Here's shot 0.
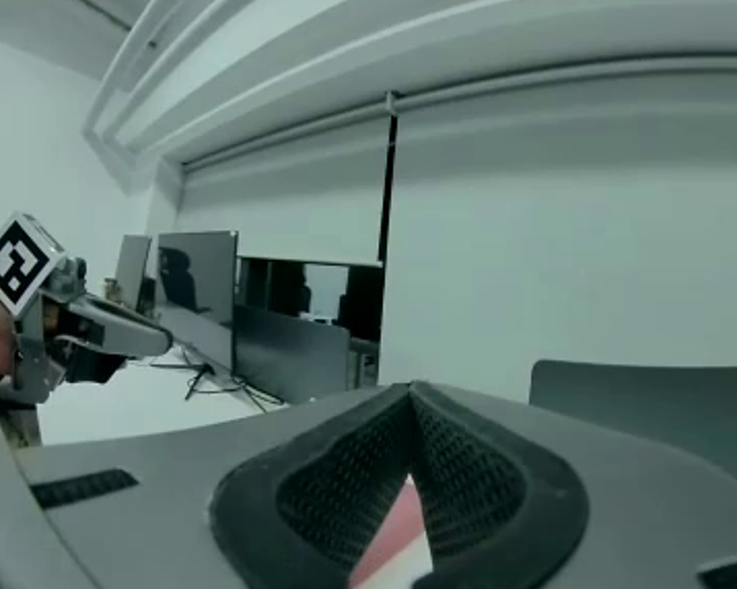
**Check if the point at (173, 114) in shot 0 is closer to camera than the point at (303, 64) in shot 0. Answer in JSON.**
{"answer": false}

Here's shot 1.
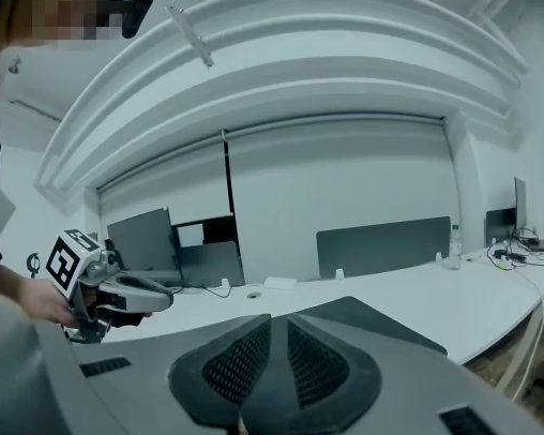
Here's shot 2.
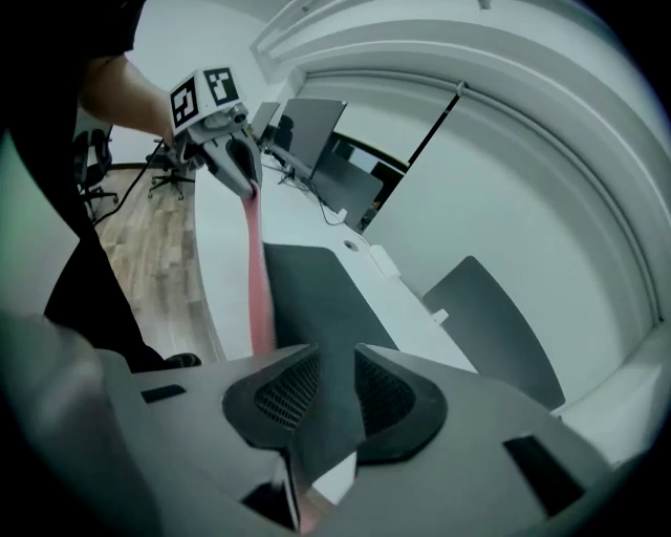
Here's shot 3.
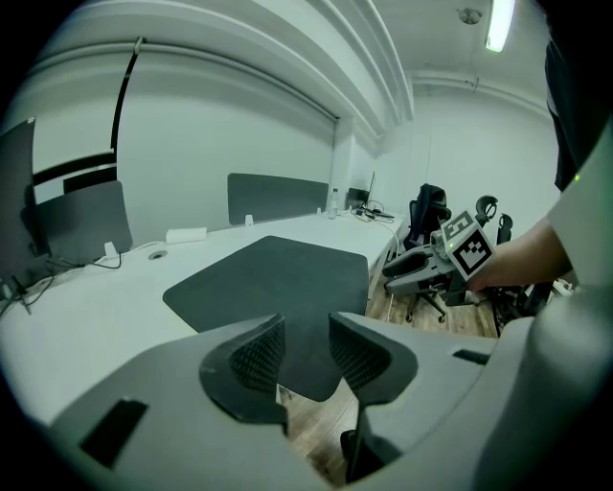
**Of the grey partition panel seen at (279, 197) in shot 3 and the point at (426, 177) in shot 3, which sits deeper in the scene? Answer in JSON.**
{"answer": "point at (426, 177) in shot 3"}

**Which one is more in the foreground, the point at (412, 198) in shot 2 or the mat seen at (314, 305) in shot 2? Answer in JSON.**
{"answer": "mat seen at (314, 305) in shot 2"}

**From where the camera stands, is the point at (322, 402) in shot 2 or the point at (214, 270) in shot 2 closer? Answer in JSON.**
{"answer": "point at (322, 402) in shot 2"}

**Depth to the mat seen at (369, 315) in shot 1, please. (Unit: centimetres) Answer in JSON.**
{"answer_cm": 39.2}

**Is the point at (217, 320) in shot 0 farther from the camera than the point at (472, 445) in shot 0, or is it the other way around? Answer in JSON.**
{"answer": "point at (217, 320) in shot 0"}

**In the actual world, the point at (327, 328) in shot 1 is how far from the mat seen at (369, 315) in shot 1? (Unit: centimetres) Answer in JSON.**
{"answer_cm": 48.0}

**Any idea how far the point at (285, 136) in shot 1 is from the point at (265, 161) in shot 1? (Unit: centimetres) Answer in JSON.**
{"answer_cm": 22.6}

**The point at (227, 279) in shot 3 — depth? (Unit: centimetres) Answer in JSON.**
{"answer_cm": 30.5}

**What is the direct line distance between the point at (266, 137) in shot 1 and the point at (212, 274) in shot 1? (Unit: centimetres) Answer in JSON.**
{"answer_cm": 96.2}

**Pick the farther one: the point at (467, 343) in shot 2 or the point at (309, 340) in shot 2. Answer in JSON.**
{"answer": "point at (467, 343) in shot 2"}

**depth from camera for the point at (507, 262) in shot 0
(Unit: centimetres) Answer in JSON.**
{"answer_cm": 79.1}

